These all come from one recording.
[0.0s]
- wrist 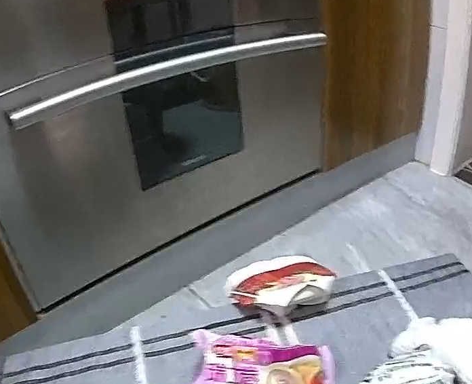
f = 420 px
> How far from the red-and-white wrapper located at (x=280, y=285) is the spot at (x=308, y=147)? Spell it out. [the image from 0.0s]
Forty-nine centimetres
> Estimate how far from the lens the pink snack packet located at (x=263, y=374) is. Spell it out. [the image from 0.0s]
Twenty-seven centimetres
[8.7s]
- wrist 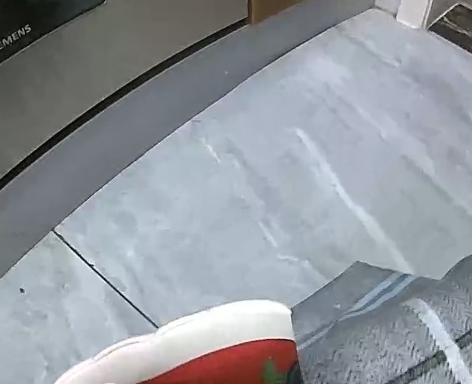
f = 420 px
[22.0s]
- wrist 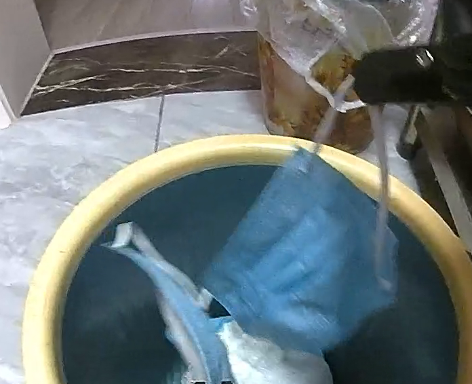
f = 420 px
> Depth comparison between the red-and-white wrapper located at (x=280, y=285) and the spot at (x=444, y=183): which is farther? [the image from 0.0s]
The spot at (x=444, y=183)
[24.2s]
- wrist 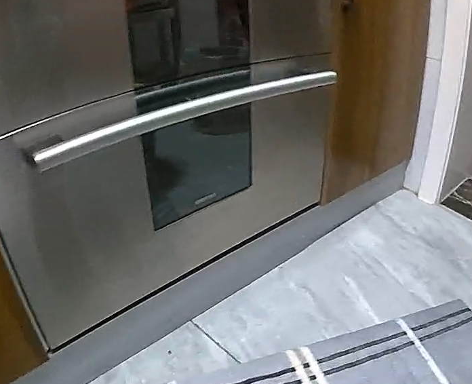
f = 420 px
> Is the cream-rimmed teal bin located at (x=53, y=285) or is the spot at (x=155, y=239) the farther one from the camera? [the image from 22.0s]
The spot at (x=155, y=239)
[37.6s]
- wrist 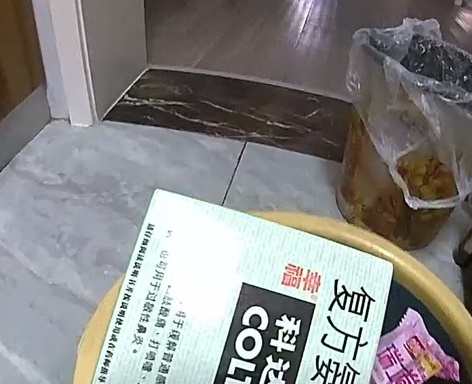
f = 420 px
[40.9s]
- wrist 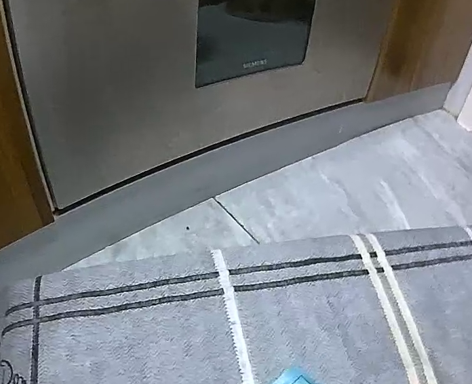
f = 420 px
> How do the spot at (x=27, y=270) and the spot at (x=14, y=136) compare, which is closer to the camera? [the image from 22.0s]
The spot at (x=27, y=270)
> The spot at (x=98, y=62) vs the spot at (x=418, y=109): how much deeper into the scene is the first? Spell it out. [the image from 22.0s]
Thirty-four centimetres
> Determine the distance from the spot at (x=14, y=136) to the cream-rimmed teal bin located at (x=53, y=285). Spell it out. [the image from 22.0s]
Sixty-six centimetres
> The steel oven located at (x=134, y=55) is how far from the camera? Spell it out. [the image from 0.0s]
Fifty-one centimetres
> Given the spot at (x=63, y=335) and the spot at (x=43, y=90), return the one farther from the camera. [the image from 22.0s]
The spot at (x=43, y=90)
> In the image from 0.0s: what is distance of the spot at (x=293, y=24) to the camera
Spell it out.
Sixty-five centimetres
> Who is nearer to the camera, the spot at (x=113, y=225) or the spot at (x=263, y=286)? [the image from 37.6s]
The spot at (x=263, y=286)
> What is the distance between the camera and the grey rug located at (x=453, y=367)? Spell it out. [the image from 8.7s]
Thirteen centimetres
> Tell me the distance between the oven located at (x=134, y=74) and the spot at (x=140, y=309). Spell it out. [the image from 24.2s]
Thirty-six centimetres
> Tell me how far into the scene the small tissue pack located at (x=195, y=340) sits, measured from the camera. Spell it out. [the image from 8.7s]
Twelve centimetres
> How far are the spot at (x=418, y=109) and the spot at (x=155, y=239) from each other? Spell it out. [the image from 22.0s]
Forty-eight centimetres
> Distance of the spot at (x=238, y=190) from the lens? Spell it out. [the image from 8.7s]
Forty-eight centimetres
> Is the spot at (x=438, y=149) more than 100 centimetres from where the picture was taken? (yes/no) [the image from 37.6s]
No
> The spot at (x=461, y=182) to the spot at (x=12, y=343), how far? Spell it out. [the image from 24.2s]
One hundred thirty centimetres
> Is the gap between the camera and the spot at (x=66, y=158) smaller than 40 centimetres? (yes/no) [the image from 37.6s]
No
